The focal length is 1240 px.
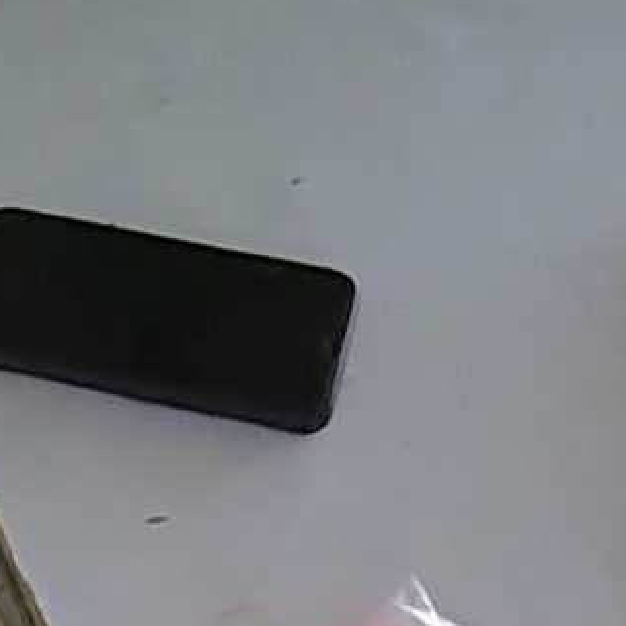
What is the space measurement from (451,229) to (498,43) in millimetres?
107

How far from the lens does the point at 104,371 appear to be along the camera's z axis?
477 millimetres

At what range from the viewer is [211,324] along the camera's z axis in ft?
1.61

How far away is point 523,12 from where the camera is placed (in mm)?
676

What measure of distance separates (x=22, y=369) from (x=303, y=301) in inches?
4.46

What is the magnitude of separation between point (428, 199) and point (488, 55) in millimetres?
89

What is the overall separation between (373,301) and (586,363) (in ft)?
0.39

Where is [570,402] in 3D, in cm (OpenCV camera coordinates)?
(13.4, 4.7, 65.7)

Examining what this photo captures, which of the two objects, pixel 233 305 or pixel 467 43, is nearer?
pixel 233 305

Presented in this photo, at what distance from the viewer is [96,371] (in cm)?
47.7

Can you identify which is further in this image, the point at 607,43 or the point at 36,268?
the point at 607,43

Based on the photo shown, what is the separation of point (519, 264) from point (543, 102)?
3.51 inches

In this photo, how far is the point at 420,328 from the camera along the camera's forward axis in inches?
25.21

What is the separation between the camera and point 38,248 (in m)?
0.51

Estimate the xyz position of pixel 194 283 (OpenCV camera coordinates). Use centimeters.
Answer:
(-4.8, -1.2, 50.1)

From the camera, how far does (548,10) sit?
68.1 centimetres

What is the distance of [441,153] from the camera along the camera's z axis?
63.8cm

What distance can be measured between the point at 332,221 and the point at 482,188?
8.7cm

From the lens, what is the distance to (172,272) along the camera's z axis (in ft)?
1.66

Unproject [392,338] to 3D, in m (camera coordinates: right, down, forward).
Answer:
(0.041, 0.013, 0.636)

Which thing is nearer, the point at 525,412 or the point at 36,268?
the point at 36,268
